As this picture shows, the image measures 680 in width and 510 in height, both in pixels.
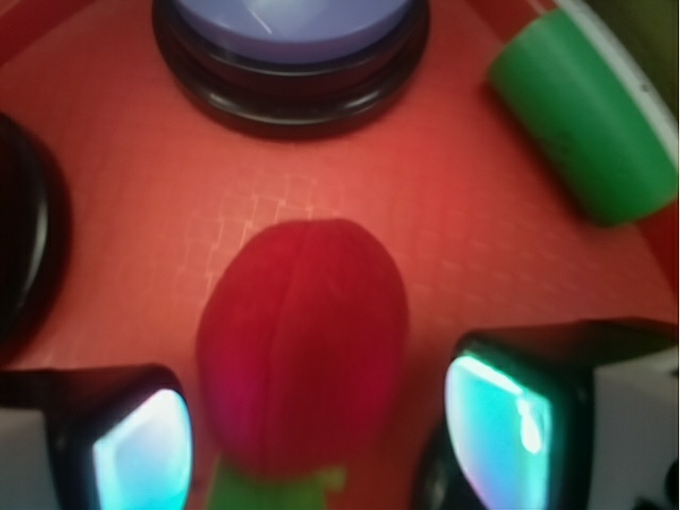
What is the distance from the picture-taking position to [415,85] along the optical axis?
11.2cm

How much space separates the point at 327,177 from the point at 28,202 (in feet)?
0.28

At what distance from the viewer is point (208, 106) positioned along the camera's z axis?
0.11 metres

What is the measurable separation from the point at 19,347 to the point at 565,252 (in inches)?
6.59

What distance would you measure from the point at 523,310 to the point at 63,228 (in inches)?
5.48

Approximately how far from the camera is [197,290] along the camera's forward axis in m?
0.10

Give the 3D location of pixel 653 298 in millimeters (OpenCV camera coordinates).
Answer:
(113, 13, 109)

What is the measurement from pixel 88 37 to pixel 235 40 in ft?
0.21

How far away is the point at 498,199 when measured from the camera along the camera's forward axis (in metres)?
0.11

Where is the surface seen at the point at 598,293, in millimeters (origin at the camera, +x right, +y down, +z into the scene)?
(89, 11, 108)

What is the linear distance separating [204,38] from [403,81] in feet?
0.19

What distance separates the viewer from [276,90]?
92 mm

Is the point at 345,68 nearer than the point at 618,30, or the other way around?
the point at 345,68

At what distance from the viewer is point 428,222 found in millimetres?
106

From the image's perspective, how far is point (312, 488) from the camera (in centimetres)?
7.4

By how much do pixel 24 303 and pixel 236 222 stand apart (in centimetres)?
6.1

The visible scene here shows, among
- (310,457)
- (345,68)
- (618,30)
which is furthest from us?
(618,30)

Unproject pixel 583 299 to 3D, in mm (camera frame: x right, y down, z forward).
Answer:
(83, 12, 107)

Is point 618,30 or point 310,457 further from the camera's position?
point 618,30

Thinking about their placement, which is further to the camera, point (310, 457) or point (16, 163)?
point (16, 163)

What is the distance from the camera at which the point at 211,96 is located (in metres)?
0.10

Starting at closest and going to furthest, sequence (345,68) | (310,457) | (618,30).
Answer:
(310,457) → (345,68) → (618,30)

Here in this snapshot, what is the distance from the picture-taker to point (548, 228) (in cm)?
10.9
